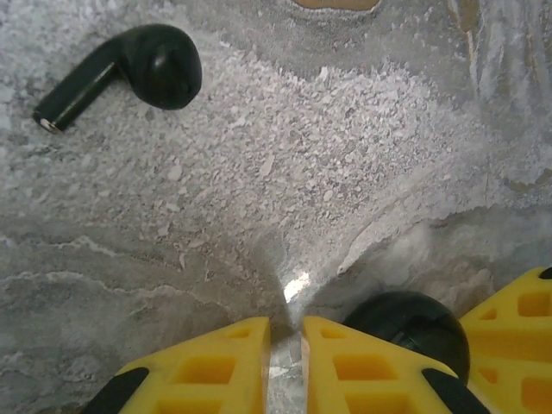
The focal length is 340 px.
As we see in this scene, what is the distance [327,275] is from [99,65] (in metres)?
0.077

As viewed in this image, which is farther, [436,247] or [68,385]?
[436,247]

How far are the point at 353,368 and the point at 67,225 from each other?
0.066 m

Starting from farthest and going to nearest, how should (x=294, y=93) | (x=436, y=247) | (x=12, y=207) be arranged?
1. (x=436, y=247)
2. (x=294, y=93)
3. (x=12, y=207)

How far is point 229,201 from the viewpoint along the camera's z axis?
8.4 cm

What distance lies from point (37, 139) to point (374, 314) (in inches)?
3.61

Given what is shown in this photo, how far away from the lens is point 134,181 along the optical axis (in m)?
0.074

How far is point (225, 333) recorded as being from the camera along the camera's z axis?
0.255 ft

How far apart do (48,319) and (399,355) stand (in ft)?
0.241

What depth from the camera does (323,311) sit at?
0.334 ft

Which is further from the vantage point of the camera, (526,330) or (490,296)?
(490,296)

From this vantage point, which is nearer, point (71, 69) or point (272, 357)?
point (71, 69)

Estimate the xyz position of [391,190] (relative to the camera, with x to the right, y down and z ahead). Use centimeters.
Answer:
(3.5, -0.5, 10.6)

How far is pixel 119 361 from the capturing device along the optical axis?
3.09 inches

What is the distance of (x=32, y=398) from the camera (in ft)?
0.236

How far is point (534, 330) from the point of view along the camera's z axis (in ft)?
0.336

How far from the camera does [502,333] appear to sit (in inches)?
4.36

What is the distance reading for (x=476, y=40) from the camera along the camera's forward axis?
0.113 metres

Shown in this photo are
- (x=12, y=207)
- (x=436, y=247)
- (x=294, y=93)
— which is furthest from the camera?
(x=436, y=247)

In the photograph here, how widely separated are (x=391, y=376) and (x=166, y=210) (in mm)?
59

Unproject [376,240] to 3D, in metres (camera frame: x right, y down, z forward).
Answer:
(0.030, 0.010, 0.107)

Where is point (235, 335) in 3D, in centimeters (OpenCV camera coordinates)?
(-1.0, 2.9, 7.8)
